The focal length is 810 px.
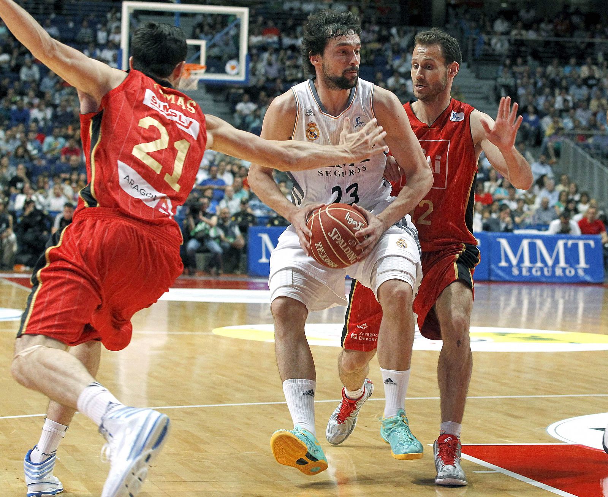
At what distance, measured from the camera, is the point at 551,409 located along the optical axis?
213 inches

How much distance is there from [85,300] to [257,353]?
14.6 ft

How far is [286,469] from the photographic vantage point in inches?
158

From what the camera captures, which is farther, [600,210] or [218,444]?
[600,210]

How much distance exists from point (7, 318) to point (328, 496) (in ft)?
22.1

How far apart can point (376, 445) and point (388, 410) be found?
57 cm

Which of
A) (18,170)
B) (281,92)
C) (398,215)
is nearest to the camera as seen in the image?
(398,215)

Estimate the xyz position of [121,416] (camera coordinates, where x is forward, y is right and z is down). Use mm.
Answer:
(2754, -618, 569)

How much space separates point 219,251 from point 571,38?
598 inches

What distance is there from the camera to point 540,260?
54.0 feet

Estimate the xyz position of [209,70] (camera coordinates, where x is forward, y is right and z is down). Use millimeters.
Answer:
(15969, -1862, -3485)

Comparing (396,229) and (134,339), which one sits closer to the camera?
(396,229)

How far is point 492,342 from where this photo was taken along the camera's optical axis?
8461mm

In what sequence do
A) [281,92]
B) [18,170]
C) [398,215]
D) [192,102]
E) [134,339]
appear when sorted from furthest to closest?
[281,92] > [18,170] > [134,339] > [398,215] > [192,102]

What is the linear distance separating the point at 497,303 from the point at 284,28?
1417cm

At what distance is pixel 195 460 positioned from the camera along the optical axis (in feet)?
13.2

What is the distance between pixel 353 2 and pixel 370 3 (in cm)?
55

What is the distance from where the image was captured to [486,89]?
23703mm

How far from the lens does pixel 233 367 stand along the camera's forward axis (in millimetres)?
6754

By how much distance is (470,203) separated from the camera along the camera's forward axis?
462 centimetres

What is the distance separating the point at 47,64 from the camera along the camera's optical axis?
310cm

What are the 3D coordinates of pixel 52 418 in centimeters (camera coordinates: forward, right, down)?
(355, -110, 74)
